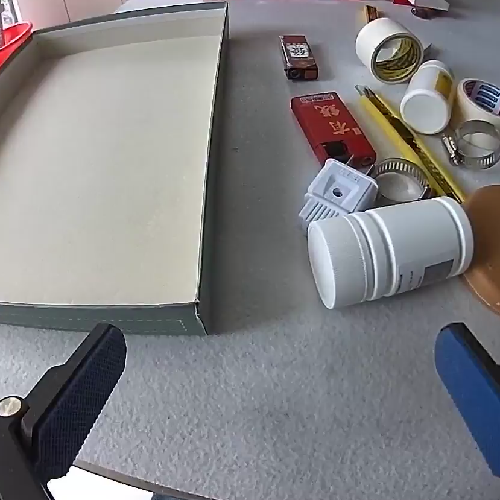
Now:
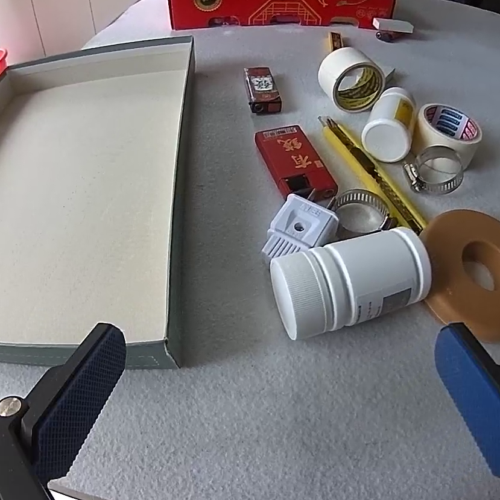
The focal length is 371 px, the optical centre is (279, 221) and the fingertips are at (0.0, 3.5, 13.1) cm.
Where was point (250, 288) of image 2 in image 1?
[286, 253]
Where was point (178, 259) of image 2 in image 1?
[211, 221]
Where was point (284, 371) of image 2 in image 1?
[318, 341]
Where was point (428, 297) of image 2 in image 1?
[468, 270]
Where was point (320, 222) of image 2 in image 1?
[360, 188]
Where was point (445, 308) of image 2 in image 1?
[484, 284]
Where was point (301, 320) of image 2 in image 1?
[340, 287]
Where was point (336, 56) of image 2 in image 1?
[374, 26]
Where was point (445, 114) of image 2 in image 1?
[483, 90]
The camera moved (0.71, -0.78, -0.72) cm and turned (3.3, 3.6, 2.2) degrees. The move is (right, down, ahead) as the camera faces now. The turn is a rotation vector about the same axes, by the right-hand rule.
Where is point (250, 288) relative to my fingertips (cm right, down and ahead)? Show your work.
Same point in image 1: (286, 253)
Lens distortion: small
With the camera's turn undone = (286, 253) rotated by (-3.3, -3.6, -2.2) degrees = (264, 275)
Disparity in x = 264 - 250 = 14 px
Pixels from centre = 264 - 279 = -15 px
Depth = (focal length × move right - pixels from centre × move ahead) / disparity = (371 × 0.71 - (-15) × (-0.72)) / 14 = (263.41 - 10.8) / 14 = 252.61 / 14 = 18.0 cm
Right of the camera = (x - centre x) × depth / focal length = (250 - 279) × 18.0 / 371 = -1.4 cm
Down from the camera = (y - centre y) × depth / focal length = (288 - 221) × 18.0 / 371 = 3.3 cm
Offset = (right, down, depth) - fingertips = (-1.4, 3.3, 18.0) - (0.0, 3.5, 13.1) = (-1.4, -0.2, 4.9) cm
Would the fingertips close on that exact spot? no
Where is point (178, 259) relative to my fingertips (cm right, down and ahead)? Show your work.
Same point in image 1: (211, 221)
Lens distortion: too large to triangulate
Depth by eye ≈ 18.2 cm
Right of the camera = (x - centre x) × depth / focal length = (178 - 279) × 18.2 / 371 = -5.0 cm
Down from the camera = (y - centre y) × depth / focal length = (259 - 221) × 18.2 / 371 = 1.9 cm
Offset = (right, down, depth) - fingertips = (-5.0, 1.9, 18.2) - (0.0, 3.5, 13.1) = (-5.0, -1.6, 5.1) cm
Would the fingertips close on that exact spot? no
